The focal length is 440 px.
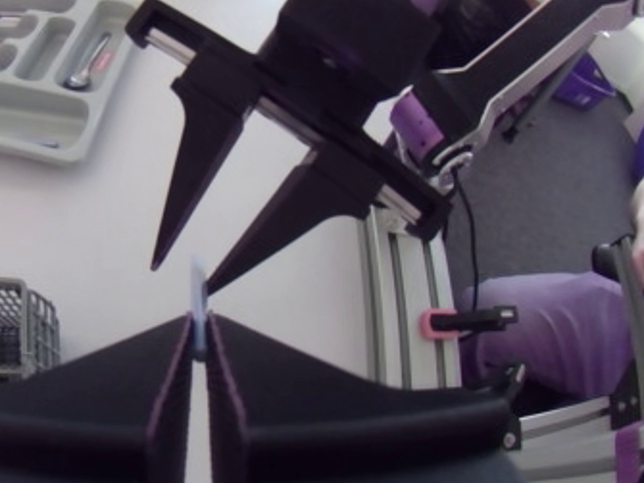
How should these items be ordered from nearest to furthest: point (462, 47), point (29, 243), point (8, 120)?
point (29, 243)
point (8, 120)
point (462, 47)

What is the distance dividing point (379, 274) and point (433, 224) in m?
0.228

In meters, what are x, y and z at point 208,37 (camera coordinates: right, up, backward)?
(-0.041, 0.081, -0.155)

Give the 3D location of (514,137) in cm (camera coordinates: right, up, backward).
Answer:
(95.8, 46.7, -193.4)

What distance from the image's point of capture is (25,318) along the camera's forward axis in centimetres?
21.7

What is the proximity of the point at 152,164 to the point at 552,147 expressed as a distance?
220.7 cm

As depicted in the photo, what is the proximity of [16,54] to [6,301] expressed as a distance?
32.8 cm

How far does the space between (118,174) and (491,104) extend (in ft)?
1.210

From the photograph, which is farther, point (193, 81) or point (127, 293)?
point (127, 293)

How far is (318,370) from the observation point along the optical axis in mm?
66

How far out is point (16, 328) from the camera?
293 millimetres

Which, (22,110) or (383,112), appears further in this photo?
(383,112)

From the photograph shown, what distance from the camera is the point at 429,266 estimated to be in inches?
17.59

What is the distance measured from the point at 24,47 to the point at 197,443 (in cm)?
46.6

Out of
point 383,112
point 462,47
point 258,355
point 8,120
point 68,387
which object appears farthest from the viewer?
point 462,47

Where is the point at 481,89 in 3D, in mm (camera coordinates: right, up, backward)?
(153, 131, -365)

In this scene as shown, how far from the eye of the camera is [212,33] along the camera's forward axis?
15.7 centimetres

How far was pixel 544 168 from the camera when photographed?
194.0 centimetres

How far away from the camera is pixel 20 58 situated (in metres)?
0.372

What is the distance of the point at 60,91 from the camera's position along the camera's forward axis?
1.246ft

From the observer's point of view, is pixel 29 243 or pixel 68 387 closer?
pixel 68 387

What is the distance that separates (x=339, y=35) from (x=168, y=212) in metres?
0.101

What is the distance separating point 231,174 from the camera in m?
0.450
